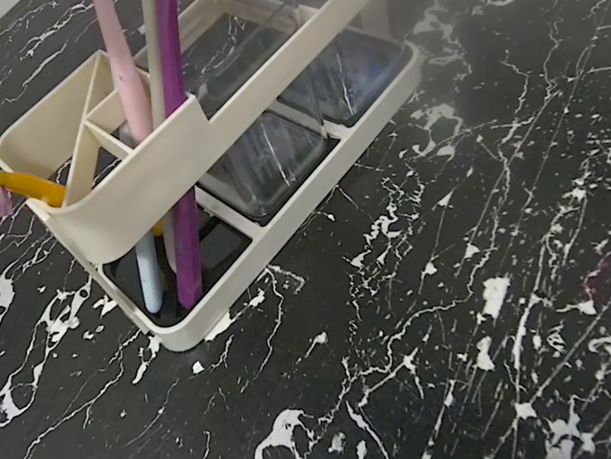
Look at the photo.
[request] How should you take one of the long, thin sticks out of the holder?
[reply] Grip it gently near its upper end and lift it along its length so it clears the compartment without tipping the holder.
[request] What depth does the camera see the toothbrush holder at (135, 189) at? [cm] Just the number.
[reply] 22.2
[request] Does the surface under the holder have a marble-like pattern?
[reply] Yes, it has a marble-like pattern of veins and patches.
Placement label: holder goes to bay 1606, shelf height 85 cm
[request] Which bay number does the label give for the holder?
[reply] Bay 1606
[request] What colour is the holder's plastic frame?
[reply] The holder's frame is cream or off-white.
